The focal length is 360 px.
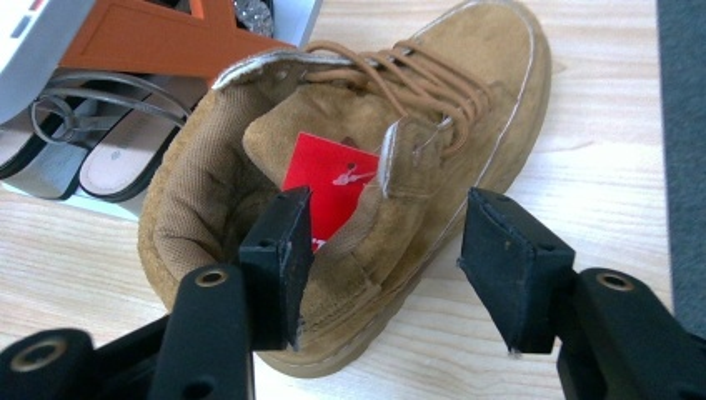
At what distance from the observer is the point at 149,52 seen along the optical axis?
181 mm

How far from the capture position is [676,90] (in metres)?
0.837

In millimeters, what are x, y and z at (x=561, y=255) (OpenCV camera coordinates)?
(40, 11, 69)

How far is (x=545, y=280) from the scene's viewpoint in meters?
0.071

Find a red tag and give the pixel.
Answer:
(328,179)

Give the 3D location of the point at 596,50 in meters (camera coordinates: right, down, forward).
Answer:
(0.186, -0.113, 0.273)

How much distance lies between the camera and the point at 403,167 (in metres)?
0.148

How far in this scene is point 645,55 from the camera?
0.870 ft

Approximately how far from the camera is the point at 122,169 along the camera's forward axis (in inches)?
9.25

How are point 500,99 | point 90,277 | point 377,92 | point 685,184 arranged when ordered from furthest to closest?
point 685,184
point 90,277
point 500,99
point 377,92

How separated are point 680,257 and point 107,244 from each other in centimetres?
94.1

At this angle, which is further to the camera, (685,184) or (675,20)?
(675,20)

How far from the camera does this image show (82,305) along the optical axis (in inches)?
10.87

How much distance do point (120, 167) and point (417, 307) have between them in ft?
0.700

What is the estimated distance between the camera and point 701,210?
72.7cm

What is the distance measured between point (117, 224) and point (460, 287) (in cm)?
27.3

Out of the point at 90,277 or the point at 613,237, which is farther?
the point at 90,277

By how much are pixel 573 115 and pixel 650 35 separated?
0.091m
